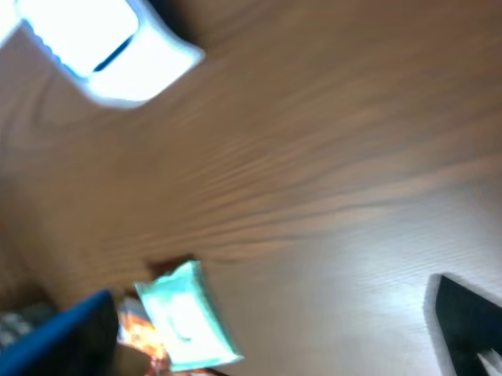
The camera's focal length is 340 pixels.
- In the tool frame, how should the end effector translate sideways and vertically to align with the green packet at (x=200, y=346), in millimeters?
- To center the green packet at (x=200, y=346) on the tool axis, the gripper moves 76 millimeters to the left and 253 millimeters down.
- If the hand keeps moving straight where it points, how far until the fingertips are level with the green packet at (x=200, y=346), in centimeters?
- Counting only the direction the gripper points, the green packet at (x=200, y=346) is ahead of the jaw tips by 20.1 centimeters.
